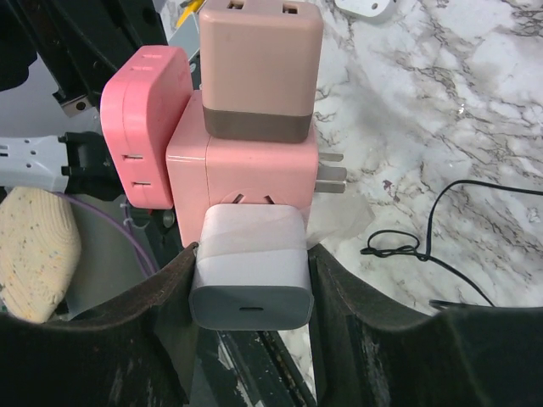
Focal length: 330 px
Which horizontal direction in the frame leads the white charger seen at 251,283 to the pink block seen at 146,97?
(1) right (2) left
2

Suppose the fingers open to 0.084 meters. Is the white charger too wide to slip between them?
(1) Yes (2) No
2

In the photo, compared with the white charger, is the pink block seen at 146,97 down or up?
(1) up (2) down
1

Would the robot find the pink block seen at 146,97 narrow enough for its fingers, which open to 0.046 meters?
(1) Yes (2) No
1

